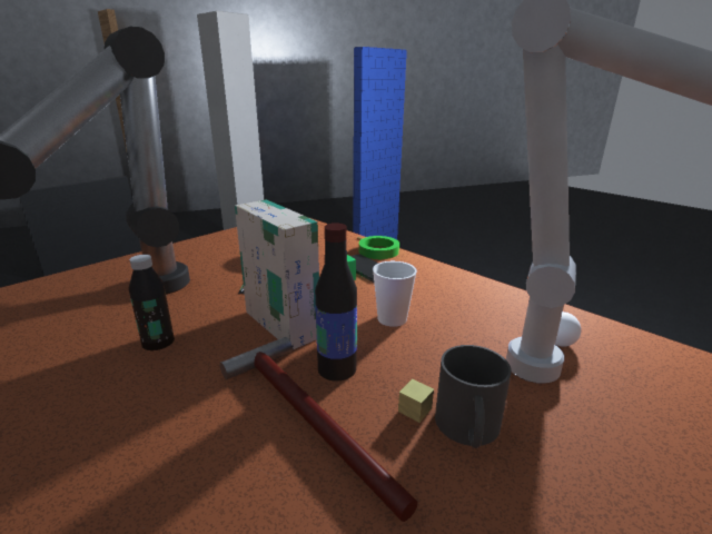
Euclidean distance the box @ x=279, y=269 to pixel x=139, y=315 (inches): 9.3
farther of the hammer @ x=323, y=424 and the box @ x=279, y=269: box
the bottle @ x=336, y=309 z-depth (inches): 23.1
nearest pick (the mug @ x=472, y=396, pixel x=381, y=241): mug @ x=472, y=396
more remote of pixel x=139, y=315 and pixel x=551, y=17: pixel x=139, y=315
